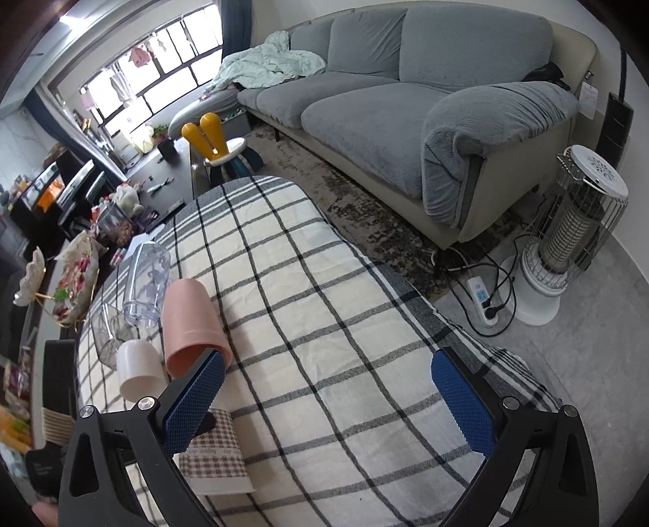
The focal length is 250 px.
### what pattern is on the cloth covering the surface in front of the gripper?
It has a dark grid of check lines on an off-white background.

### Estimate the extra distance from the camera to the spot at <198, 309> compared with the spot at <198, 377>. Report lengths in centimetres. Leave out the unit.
15.5

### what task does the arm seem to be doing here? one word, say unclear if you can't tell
Unclear

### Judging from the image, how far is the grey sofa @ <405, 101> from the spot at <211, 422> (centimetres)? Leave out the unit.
97.3

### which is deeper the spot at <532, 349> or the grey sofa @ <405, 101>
grey sofa @ <405, 101>

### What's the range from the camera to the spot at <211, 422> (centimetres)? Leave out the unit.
17.4

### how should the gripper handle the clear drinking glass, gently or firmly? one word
Gently

